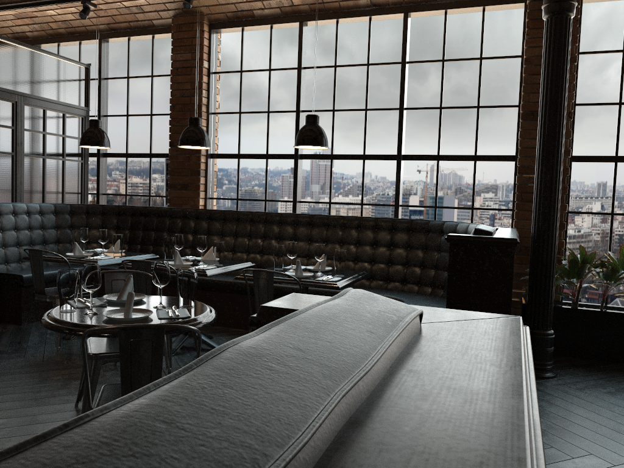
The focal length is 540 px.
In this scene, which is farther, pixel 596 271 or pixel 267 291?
pixel 596 271

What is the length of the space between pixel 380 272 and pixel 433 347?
15.7 ft

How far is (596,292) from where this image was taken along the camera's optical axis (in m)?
5.41

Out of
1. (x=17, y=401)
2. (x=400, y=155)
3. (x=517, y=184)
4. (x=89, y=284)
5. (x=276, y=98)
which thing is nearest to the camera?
(x=89, y=284)

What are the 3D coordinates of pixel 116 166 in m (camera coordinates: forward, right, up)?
(7.41, -2.68, 0.93)

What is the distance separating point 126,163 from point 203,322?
527cm

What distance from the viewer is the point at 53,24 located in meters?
7.37

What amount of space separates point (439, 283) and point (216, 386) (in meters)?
4.85

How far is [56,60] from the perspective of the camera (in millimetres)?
6821

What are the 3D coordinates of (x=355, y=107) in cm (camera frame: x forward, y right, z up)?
(620, 50, 145)

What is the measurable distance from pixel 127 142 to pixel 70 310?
5.10 metres

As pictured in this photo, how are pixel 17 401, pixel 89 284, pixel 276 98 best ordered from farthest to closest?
pixel 276 98, pixel 17 401, pixel 89 284

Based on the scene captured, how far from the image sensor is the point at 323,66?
20.7 ft

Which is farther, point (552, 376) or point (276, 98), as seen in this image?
point (276, 98)

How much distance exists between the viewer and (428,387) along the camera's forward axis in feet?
1.91

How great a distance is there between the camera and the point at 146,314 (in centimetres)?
265

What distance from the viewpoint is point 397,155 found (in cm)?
597

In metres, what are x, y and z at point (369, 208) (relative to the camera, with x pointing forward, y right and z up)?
(6.19, 0.66, 0.30)

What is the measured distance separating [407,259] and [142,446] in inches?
205

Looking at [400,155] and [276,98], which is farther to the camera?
[276,98]

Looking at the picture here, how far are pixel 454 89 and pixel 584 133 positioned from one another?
136 cm

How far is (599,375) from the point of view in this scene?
4485 mm

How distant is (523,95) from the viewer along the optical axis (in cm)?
538
